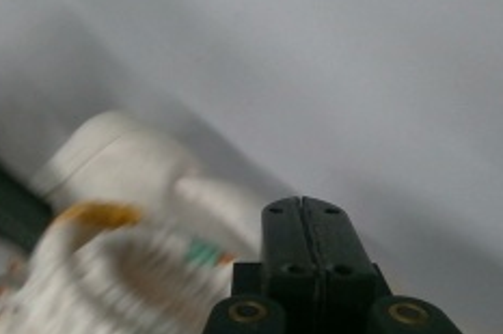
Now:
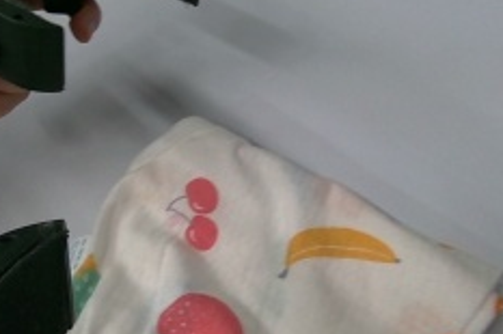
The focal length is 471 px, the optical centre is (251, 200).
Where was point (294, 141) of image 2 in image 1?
[269, 135]
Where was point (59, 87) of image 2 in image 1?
moved
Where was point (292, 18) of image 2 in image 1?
out of view
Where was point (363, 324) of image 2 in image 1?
out of view
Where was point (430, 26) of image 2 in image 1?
out of view
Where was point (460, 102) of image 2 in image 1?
out of view
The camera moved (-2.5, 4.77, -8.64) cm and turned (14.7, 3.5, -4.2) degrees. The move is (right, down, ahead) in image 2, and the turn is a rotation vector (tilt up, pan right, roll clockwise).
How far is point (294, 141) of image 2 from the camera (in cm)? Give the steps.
Match in image 1: (269, 135)
Lens distortion: small
With the camera's turn undone = (269, 135) rotated by (-14.7, -3.5, 4.2) degrees = (240, 257)
Disparity in y = 257 - 141 = 116 px
Pixels from centre = 257 - 200 = 57 px
Depth = (focal length * move down - pixels from centre * move ahead) / disparity = (471 * 4.77 - 57 * (-8.64)) / 116 = (2246.67 - (-492.48)) / 116 = 2739.15 / 116 = 23.6 cm
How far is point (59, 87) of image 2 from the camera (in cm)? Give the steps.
Match in image 1: it moved, so can't triangulate
Depth ≈ 14.6 cm
